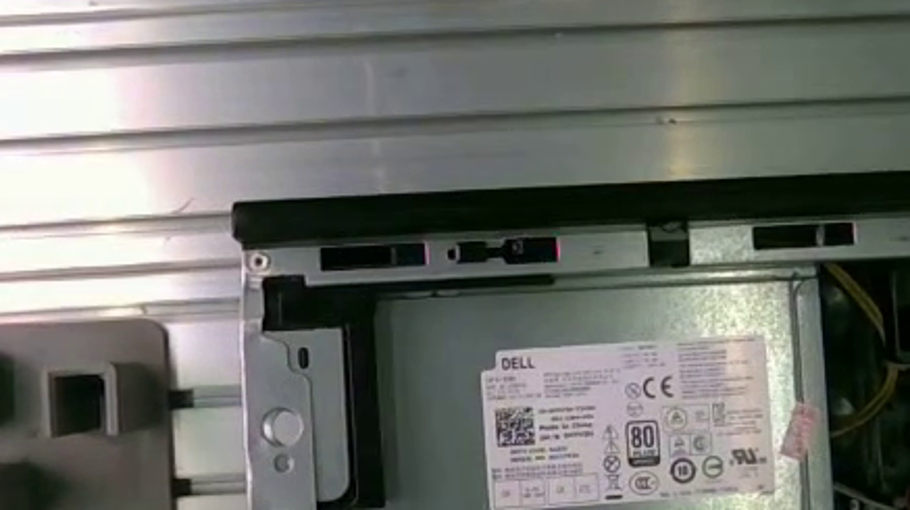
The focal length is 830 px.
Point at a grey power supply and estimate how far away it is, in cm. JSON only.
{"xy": [582, 436], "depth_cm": 22.0}
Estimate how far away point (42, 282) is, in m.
0.38
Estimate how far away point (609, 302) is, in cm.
22.0
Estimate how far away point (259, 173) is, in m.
0.38
